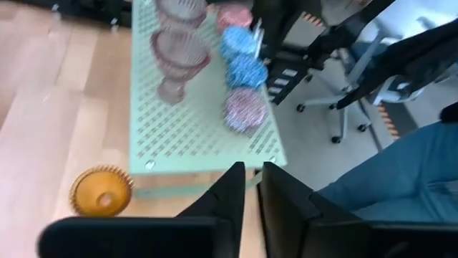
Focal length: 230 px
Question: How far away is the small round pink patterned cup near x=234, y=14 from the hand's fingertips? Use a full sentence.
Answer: Right now, the small round pink patterned cup near x=234, y=14 is 14.8 in from the gripper tips.

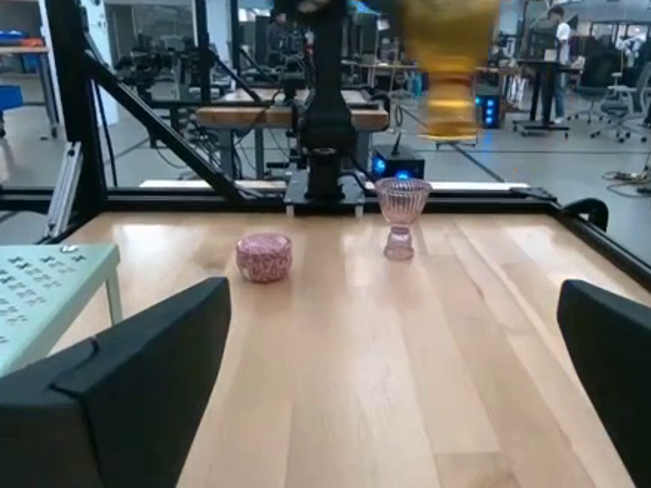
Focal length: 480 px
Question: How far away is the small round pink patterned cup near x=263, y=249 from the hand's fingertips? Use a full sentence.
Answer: Right now, the small round pink patterned cup near x=263, y=249 is 16.9 in from the gripper tips.

